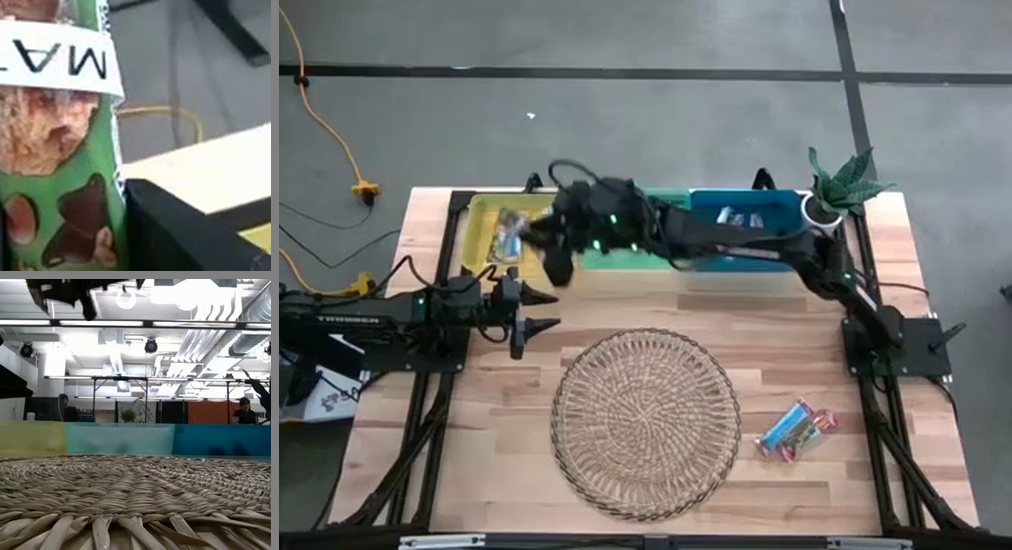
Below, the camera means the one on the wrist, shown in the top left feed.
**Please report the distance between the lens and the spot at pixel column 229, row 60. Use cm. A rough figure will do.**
231 cm

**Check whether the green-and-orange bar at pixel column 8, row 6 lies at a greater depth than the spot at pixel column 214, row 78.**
No

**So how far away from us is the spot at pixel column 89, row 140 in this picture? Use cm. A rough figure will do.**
9 cm

